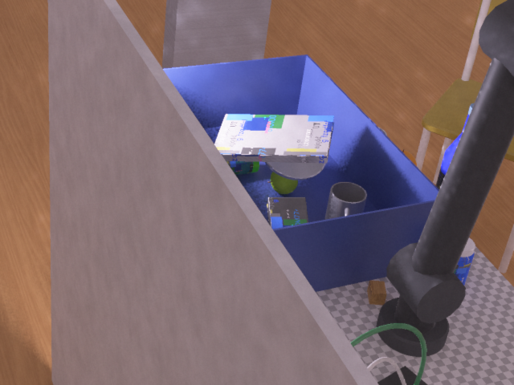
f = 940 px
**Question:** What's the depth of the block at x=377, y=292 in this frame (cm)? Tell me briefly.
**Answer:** It's 175 cm away.

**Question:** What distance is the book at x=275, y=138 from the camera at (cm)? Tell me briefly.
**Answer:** It's roughly 193 cm from the lens.

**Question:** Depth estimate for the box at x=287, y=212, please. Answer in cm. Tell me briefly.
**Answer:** That's 175 cm.

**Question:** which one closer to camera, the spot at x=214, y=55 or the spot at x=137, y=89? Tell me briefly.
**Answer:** It looks like the spot at x=137, y=89 is nearer.

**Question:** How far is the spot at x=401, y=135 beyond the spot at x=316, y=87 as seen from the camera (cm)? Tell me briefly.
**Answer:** The gap is 177 cm.

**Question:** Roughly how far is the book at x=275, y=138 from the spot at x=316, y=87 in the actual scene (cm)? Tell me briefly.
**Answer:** Best guess: 31 cm.

